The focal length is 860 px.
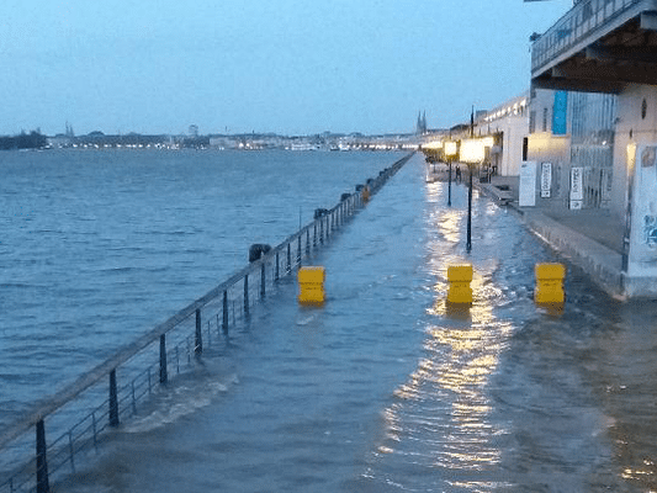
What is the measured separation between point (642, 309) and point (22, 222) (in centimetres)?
4155

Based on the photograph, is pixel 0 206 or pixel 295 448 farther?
pixel 0 206

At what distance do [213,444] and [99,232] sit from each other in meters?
35.3

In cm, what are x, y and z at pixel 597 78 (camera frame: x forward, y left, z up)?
(2597, -818, 512)

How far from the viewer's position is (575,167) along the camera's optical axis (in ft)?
115

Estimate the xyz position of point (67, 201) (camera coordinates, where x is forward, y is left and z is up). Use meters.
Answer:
(67.94, 20.59, 3.54)

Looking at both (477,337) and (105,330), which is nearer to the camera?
(477,337)

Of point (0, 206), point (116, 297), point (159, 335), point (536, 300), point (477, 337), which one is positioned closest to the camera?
point (159, 335)

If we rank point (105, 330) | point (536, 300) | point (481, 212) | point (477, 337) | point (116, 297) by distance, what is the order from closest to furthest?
1. point (477, 337)
2. point (536, 300)
3. point (105, 330)
4. point (116, 297)
5. point (481, 212)

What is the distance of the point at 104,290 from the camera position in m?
23.6

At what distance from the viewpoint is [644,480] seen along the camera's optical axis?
707 centimetres

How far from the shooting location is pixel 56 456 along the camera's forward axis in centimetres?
812

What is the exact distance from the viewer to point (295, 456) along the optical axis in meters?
7.76

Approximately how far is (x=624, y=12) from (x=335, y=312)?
826 centimetres

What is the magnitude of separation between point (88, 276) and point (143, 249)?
7559 mm

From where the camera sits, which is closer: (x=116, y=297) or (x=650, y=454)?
(x=650, y=454)

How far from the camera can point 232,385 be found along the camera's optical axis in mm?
10069

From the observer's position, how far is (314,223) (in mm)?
23229

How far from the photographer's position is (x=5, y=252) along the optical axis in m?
34.5

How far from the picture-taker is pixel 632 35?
19146mm

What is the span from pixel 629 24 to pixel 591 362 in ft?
30.3

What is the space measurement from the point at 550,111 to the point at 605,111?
1099 centimetres

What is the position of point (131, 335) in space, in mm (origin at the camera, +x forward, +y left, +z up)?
(17261, 3952, -1791)
